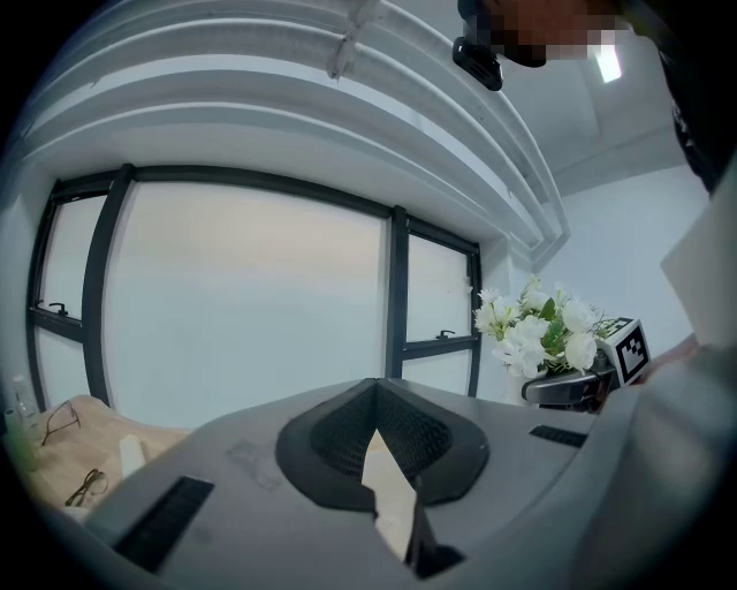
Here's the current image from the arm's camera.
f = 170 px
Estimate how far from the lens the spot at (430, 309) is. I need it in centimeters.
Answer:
113.1 cm
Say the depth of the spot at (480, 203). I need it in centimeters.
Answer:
107.5 cm
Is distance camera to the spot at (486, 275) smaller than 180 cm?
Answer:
yes
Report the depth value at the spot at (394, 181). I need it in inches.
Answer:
30.7 in
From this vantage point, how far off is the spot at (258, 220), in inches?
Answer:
28.1 in
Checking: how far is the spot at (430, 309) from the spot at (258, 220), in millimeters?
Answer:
1120 mm
